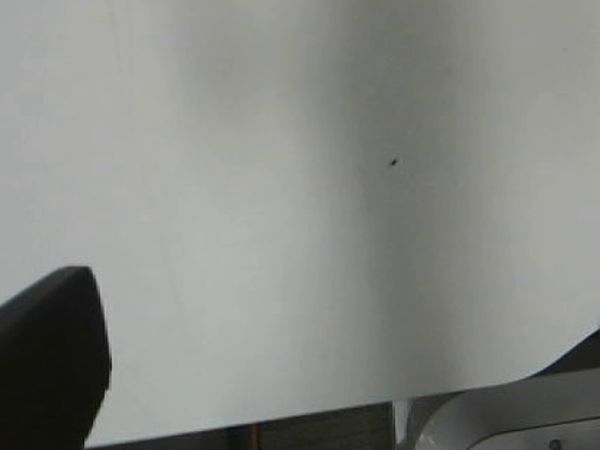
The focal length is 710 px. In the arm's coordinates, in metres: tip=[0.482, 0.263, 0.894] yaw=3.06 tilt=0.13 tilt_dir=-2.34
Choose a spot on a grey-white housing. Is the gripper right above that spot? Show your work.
Grey-white housing: at (567, 446)
Spot straight below the gripper: (347, 98)
Gap right in the picture ~ 0.103 m
Gap up in the picture ~ -0.164 m
Picture right, in the arm's axes = (cos(yaw), sin(yaw)) = (cos(3.06), sin(3.06)) = (-0.997, 0.082)
Picture up, in the arm's axes = (-sin(yaw), cos(yaw)) = (-0.082, -0.997)
Move = gap right * picture right + gap up * picture up = 0.103 * (-0.997, 0.082) + (-0.164) * (-0.082, -0.997) = (-0.089, 0.172) m
Target = tip + move = (0.482, 0.263) + (-0.089, 0.172) = (0.393, 0.435) m
Length of the move = sqrt((-0.089)**2 + 0.172**2) = 0.194 m
Lined up (within 0.02 m)? 0.194 >= 0.02, so no
